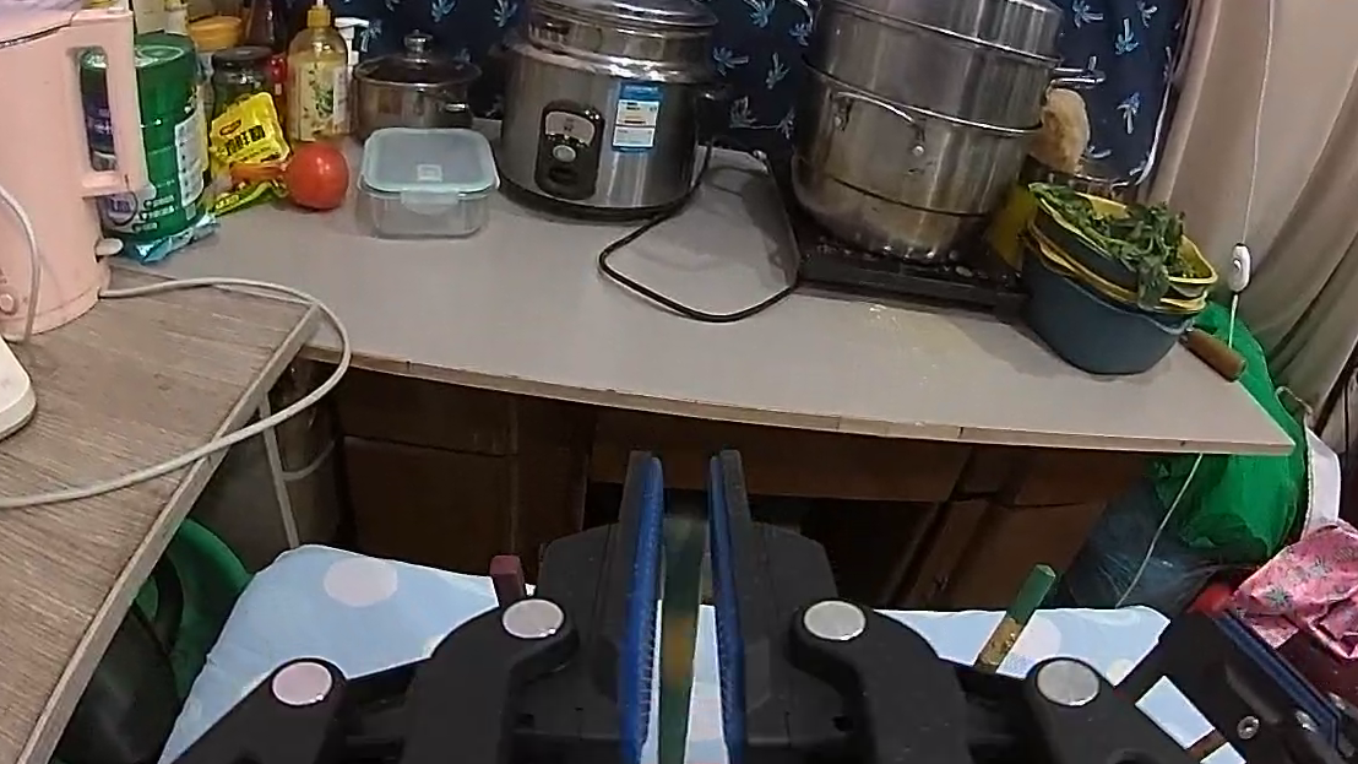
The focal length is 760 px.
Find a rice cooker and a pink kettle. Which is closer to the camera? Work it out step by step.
Rice cooker: at (610, 75), depth ≈ 79.0 cm
Pink kettle: at (53, 174), depth ≈ 43.4 cm
Compare the depths: 43.4 < 79.0
Closer: pink kettle
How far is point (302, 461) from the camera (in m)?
0.724
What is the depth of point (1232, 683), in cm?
11.5
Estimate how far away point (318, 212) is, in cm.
78.1
